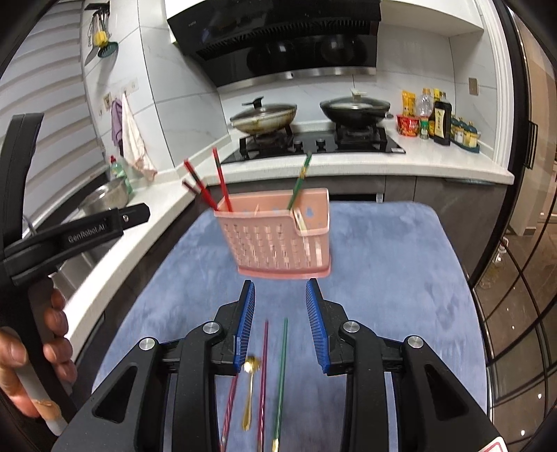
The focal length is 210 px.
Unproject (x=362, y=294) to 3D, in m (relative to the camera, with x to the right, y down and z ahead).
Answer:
(0.140, 0.103, 0.336)

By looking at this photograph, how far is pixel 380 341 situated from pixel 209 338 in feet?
0.221

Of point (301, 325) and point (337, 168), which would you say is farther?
point (337, 168)

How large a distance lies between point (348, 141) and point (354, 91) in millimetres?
229

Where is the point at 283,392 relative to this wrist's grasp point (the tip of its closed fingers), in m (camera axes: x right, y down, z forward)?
(0.004, 0.179, 0.105)

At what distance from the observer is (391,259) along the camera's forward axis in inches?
15.03

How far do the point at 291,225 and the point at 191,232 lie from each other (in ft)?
1.231

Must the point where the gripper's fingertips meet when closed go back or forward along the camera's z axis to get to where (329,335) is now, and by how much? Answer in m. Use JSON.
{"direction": "back", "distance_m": 0.053}

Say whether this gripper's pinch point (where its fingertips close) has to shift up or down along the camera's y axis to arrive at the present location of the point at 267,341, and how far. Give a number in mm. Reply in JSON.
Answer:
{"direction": "down", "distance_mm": 130}

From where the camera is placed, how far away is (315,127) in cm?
109.3

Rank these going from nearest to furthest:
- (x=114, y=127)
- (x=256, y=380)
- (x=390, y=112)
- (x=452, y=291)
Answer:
(x=256, y=380)
(x=452, y=291)
(x=114, y=127)
(x=390, y=112)

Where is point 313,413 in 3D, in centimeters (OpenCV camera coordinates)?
(4.4, 23.1, 20.3)

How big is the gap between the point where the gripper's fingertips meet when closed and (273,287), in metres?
0.266

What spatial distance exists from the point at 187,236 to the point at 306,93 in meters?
0.984

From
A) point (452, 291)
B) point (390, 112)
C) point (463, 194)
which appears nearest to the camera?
point (452, 291)

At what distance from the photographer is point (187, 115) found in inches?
32.92

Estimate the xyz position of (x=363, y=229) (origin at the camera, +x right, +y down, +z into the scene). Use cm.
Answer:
(19.0, -0.8, 46.3)

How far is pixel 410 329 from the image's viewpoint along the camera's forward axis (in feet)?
0.867

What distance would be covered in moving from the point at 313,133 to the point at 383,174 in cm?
53.8

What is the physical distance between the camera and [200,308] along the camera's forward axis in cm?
37.0

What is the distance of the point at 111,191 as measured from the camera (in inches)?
25.22

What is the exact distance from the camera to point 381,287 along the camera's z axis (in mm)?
339

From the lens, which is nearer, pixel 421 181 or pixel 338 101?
pixel 421 181

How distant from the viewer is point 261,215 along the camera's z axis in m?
0.315

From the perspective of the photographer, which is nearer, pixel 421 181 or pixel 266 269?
pixel 266 269

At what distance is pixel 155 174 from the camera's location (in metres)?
0.819

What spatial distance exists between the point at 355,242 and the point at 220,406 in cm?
39.5
